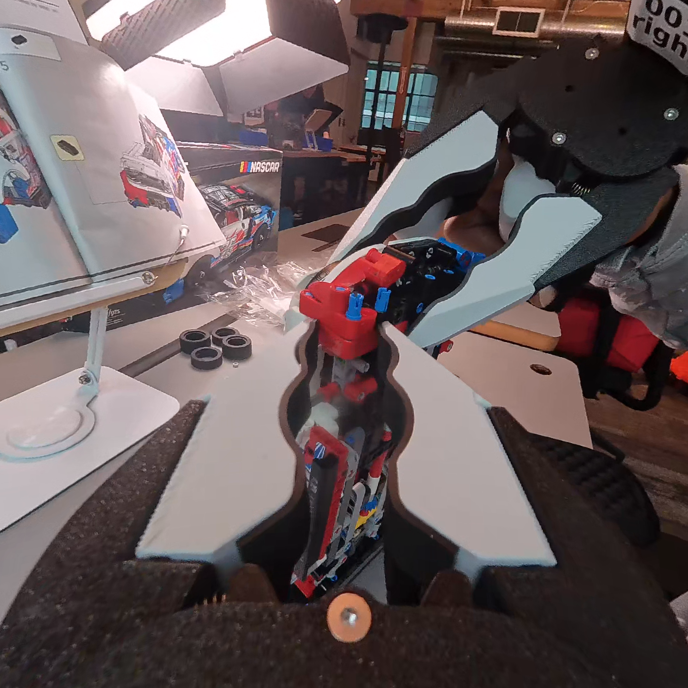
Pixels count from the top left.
depth from camera for pixel <207, 420>
[mm] Number only.
89
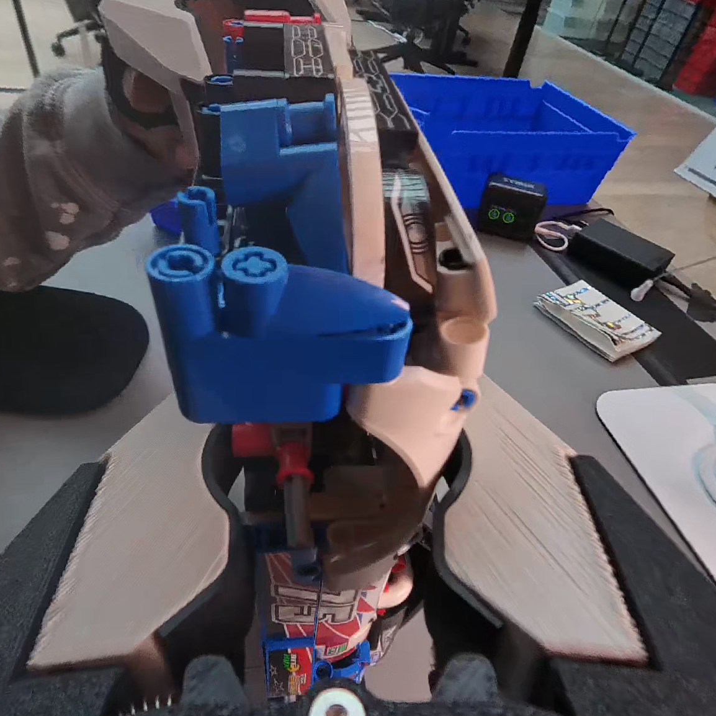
depth from camera for pixel <285, 483>
[mm] Number only.
91
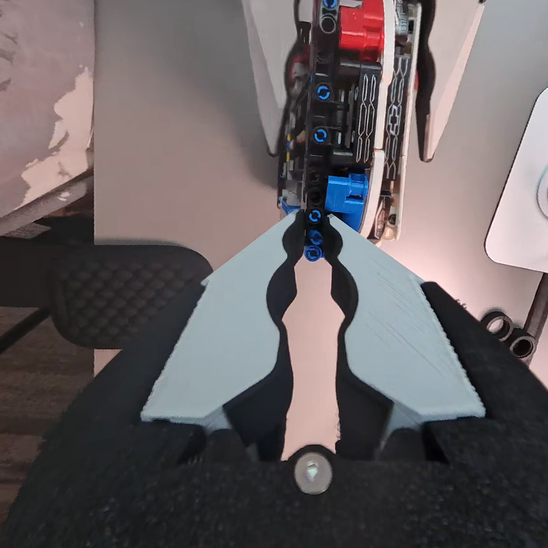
depth from camera for pixel <238, 265>
[mm] Number only.
105
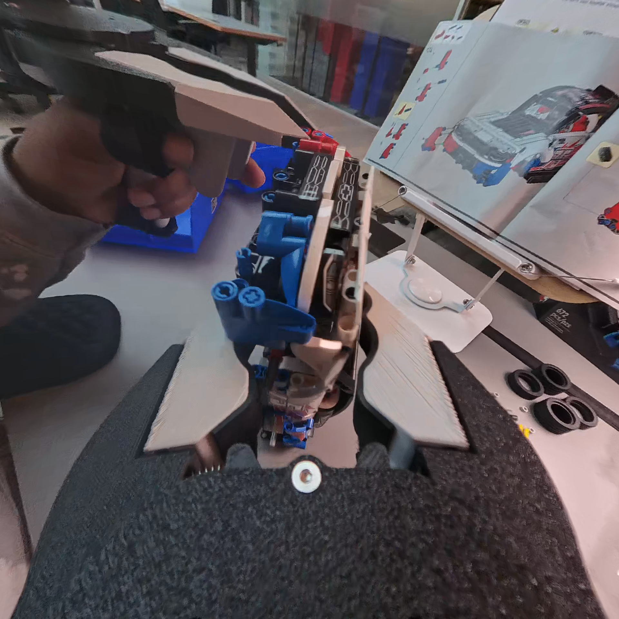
depth from camera for pixel <433, 24>
[mm] Number only.
3058
